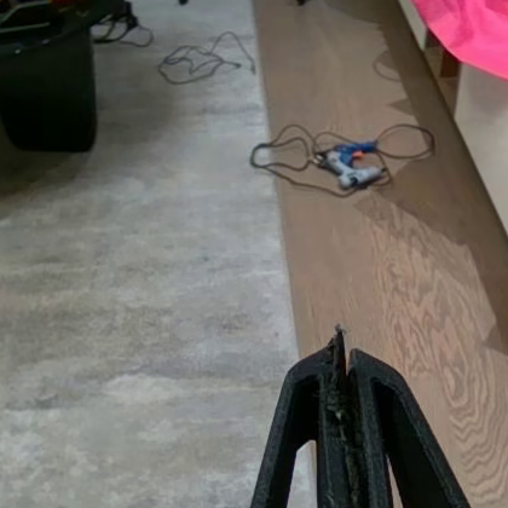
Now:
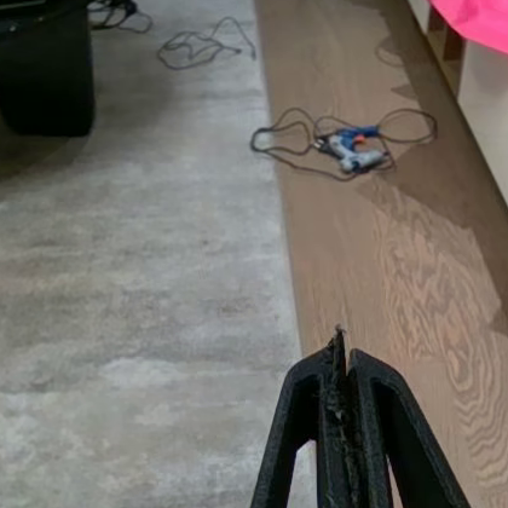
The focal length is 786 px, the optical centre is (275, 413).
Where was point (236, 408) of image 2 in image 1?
[237, 424]
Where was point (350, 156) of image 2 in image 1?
[348, 172]
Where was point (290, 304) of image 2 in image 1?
[290, 321]
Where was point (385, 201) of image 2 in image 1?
[382, 217]
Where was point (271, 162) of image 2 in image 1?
[270, 178]
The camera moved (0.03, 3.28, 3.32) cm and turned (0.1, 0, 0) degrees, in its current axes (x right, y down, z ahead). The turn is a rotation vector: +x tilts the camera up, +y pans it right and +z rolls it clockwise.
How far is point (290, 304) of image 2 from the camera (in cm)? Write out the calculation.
Match in image 1: (290, 321)
Lens distortion: small
Corrected for the turn = (290, 321) rotated by (-0.1, 0, 0) degrees = (290, 322)
Parallax in y = 322 - 304 = 18 px
Pixels from centre = 322 - 413 = -91 px
Depth = (focal length · move down - pixels from centre · move ahead) / parallax = (786 · 3.28 - (-91) · 3.32) / 18 = (2578.08 - (-302.12)) / 18 = 2880.2 / 18 = 160.0 cm
